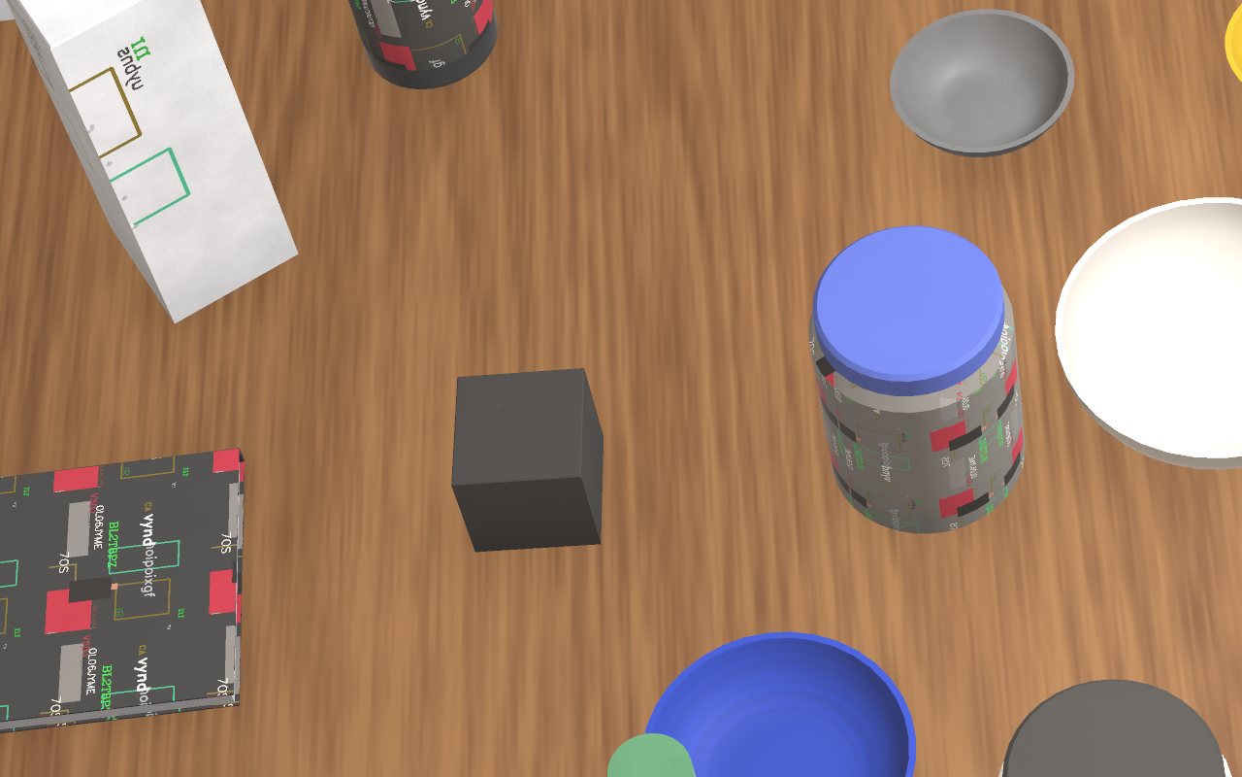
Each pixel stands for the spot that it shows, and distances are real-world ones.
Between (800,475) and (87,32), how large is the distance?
37.0cm

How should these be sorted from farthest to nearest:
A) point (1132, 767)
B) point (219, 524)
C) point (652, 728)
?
point (219, 524) → point (652, 728) → point (1132, 767)

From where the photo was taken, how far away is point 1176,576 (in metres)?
1.428

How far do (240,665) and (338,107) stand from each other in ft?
1.040

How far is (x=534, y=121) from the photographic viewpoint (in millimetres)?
1623

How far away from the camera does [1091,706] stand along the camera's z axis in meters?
1.230

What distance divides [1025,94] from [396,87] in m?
0.313

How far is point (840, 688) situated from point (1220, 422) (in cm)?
21.2

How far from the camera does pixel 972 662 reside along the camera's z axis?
141.9cm

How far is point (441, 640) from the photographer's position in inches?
57.68

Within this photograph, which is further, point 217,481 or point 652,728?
point 217,481

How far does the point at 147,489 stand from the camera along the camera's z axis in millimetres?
1521

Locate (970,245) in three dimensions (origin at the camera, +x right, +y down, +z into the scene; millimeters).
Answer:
(147, -60, 1391)

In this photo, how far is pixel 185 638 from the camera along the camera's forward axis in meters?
1.473

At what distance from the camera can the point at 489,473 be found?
1442mm

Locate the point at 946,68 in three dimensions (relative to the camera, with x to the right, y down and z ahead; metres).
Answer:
(0.157, -0.154, 1.592)

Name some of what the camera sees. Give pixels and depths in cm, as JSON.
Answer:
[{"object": "block", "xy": [528, 460], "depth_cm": 144.2}]

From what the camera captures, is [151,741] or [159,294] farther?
[159,294]
